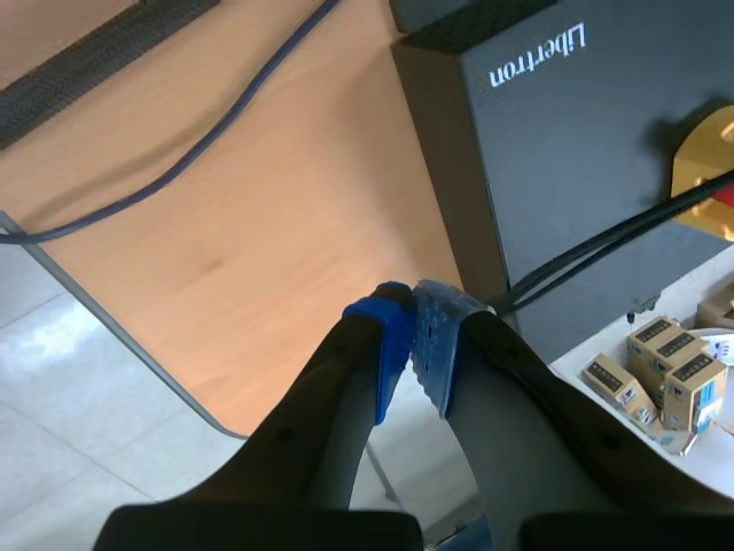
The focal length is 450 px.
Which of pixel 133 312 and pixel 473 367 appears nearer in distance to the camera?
pixel 473 367

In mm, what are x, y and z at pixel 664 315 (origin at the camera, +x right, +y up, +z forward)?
(1280, -134, 1945)

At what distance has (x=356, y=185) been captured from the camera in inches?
11.98

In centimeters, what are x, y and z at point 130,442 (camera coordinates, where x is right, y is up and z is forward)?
(-64.4, -42.4, 119.6)

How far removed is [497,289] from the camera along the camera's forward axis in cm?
32.0

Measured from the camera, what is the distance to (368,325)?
103 mm

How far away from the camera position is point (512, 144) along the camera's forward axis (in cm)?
24.3

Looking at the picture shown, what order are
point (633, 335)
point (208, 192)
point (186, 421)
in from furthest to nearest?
1. point (633, 335)
2. point (186, 421)
3. point (208, 192)

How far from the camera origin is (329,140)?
0.925 feet

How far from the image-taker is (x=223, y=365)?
0.330m

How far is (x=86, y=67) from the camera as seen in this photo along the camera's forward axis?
7.73 inches

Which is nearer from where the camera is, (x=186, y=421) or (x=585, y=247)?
(x=585, y=247)

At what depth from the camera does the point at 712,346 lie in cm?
185.0

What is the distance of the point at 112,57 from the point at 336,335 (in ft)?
0.608

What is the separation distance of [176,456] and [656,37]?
140.8 centimetres

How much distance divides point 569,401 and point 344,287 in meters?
0.272

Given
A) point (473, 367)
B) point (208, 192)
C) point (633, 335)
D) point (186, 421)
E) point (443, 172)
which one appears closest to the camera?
point (473, 367)

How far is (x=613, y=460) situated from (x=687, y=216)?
0.322m

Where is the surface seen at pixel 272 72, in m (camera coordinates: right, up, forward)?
(-0.055, 0.118, 0.250)

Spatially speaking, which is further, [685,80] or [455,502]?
[455,502]

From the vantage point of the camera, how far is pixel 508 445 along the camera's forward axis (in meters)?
0.084

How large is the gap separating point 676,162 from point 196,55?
308 millimetres

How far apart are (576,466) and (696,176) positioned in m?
0.309
